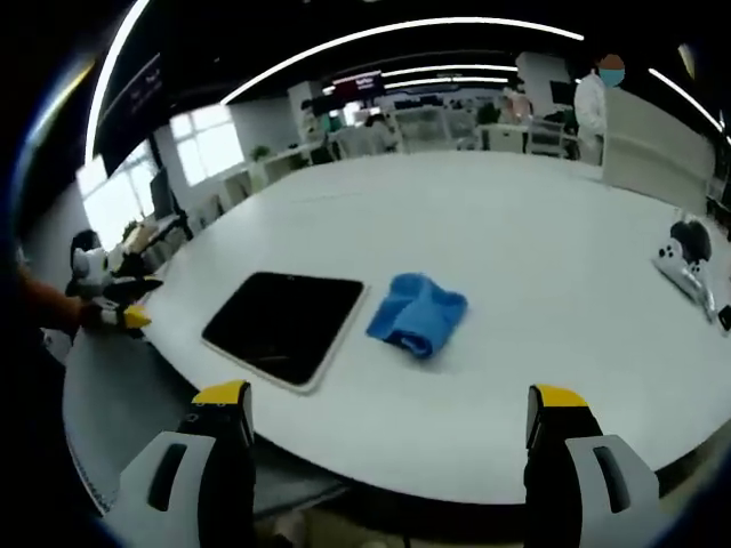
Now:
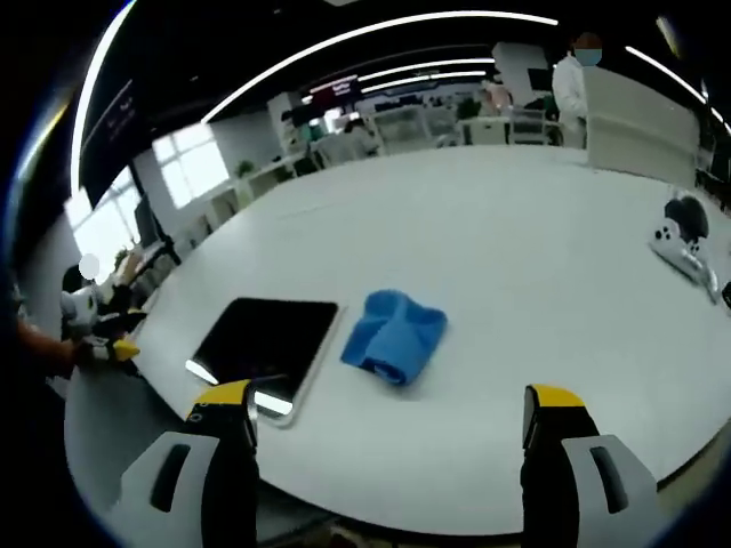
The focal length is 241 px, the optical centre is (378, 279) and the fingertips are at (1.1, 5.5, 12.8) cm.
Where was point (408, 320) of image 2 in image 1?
[432, 301]
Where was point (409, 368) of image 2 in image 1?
[435, 341]
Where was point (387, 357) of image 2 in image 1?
[416, 329]
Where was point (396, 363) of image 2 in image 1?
[425, 335]
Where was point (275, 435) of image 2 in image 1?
[294, 401]
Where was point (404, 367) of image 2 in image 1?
[431, 339]
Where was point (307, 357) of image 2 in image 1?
[331, 332]
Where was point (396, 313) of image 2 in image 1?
[421, 294]
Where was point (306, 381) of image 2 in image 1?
[330, 352]
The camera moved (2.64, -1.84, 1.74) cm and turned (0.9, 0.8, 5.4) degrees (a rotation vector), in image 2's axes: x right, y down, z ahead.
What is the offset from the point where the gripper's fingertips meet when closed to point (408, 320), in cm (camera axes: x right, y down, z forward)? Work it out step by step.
Match in image 1: (432, 301)
Lens distortion: small
Corrected for the turn = (432, 301) rotated by (-0.9, -0.8, -5.4) degrees = (431, 300)
Parallax in x = 431 − 408 = 23 px
Pixels from centre = 431 − 378 = 53 px
Depth = (focal length × move right − pixels from centre × move ahead) ÷ parallax = (241 × 2.64 − 53 × 1.74) ÷ 23 = (636.24 − 92.22) ÷ 23 = 544.02 ÷ 23 = 23.7 cm
Right of the camera = (x − centre x) × depth ÷ focal length = (408 − 378) × 23.7 ÷ 241 = 3.0 cm
Down from the camera = (y − centre y) × depth ÷ focal length = (320 − 279) × 23.7 ÷ 241 = 4.0 cm
From the fingertips = (right, down, depth) − fingertips = (3.0, 4.0, 23.7) − (1.1, 5.5, 12.8) = (1.9, -1.5, 10.9) cm
If I closed now, would that point be between the fingertips? no
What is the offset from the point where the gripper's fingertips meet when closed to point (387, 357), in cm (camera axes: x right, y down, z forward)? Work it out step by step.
Match in image 1: (416, 329)
Lens distortion: small
Corrected for the turn = (416, 329) rotated by (-0.9, -0.8, -5.4) degrees = (417, 329)
Parallax in x = 417 − 387 = 30 px
Pixels from centre = 417 − 378 = 39 px
Depth = (focal length × move right − pixels from centre × move ahead) ÷ parallax = (241 × 2.64 − 39 × 1.74) ÷ 30 = (636.24 − 67.86) ÷ 30 = 568.38 ÷ 30 = 18.9 cm
Right of the camera ≈ 0.8 cm
Down from the camera ≈ 6.4 cm
From the fingertips = (right, down, depth) − fingertips = (0.8, 6.4, 18.9) − (1.1, 5.5, 12.8) = (-0.3, 0.9, 6.1) cm
If I closed now, would that point be between the fingertips? no
